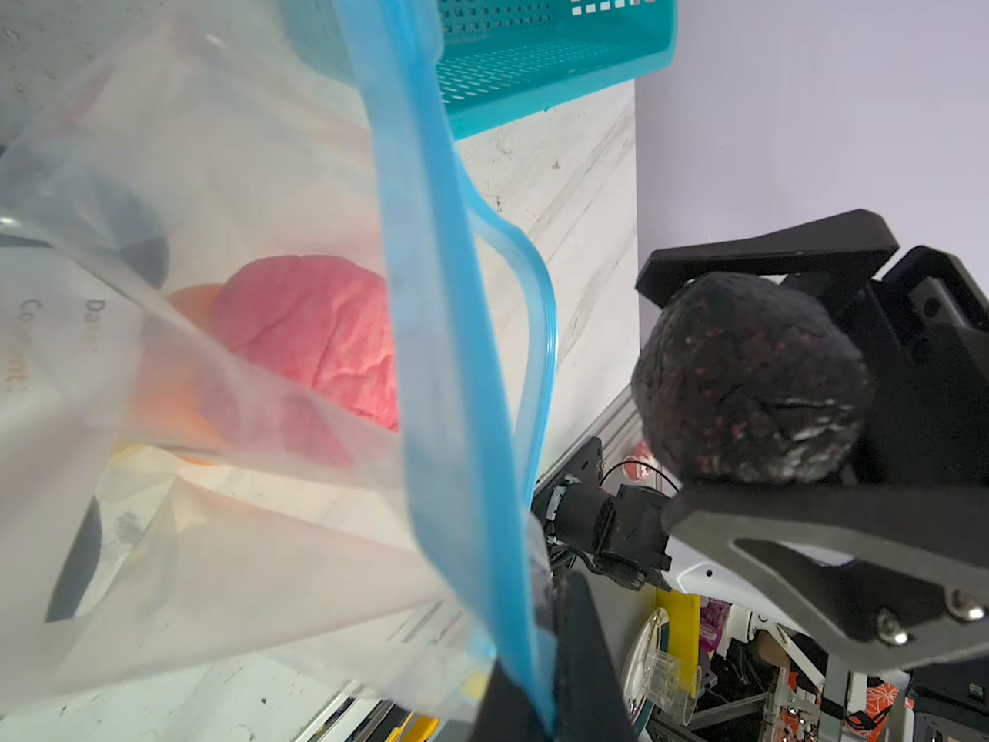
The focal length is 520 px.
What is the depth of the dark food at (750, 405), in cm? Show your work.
Physical size: about 4.7 cm
Opposite edges: (748, 483), (756, 275)
Apparent size = sqrt((756 - 748)^2 + (483 - 275)^2) = 208 px
Depth = focal length * physical size / apparent size = 520 * 4.7 / 208 = 11.8 cm
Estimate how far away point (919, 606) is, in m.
0.12
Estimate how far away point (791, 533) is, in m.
0.11
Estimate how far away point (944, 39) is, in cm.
54.4
